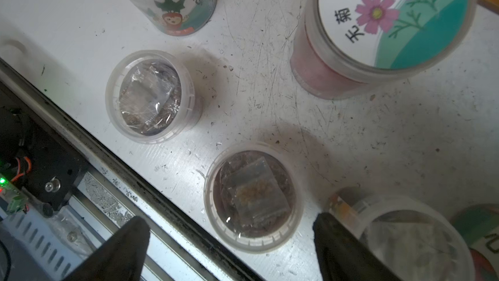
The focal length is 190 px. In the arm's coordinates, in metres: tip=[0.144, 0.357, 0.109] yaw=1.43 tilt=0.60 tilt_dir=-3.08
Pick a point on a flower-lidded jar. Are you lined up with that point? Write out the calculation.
Flower-lidded jar: at (386, 18)
Spot straight below the gripper: (242, 183)
Offset right in the picture ~ 0.087 m
Offset up in the picture ~ 0.103 m
Picture right, in the arm's axes = (cos(yaw), sin(yaw)) = (cos(1.43), sin(1.43)) = (0.140, 0.990)
Picture up, in the arm's axes = (-sin(yaw), cos(yaw)) = (-0.990, 0.140)
Move = offset right * picture right + offset up * picture up = 0.087 * (0.140, 0.990) + 0.103 * (-0.990, 0.140) = (-0.090, 0.101) m
New position = tip + move = (0.144, 0.357) + (-0.090, 0.101) = (0.054, 0.458) m
Distance to move = sqrt((-0.090)**2 + 0.101**2) = 0.135 m
Lined up (within 0.02 m)? 0.135 >= 0.02, so no
